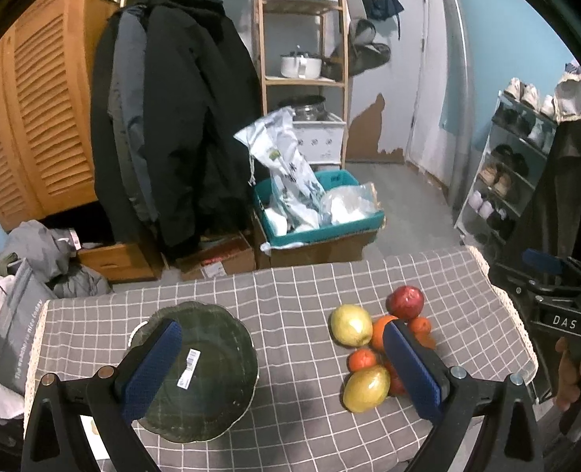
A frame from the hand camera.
[INFO] the spot at pixel [103, 322] depth estimate: 373 mm
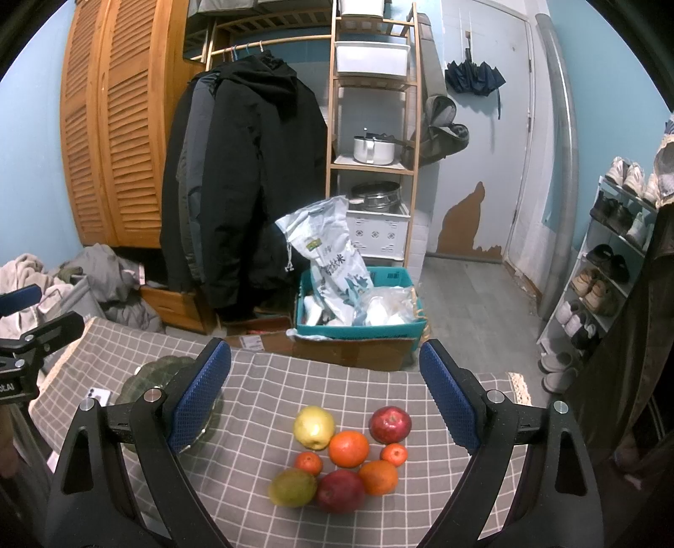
[INFO] the spot at pixel [505, 382] depth estimate: 423 mm
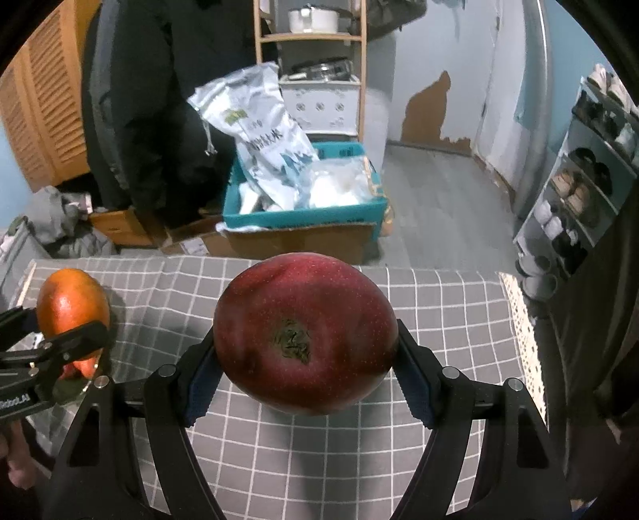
[INFO] the spot at pixel [257, 459] depth estimate: 210 mm
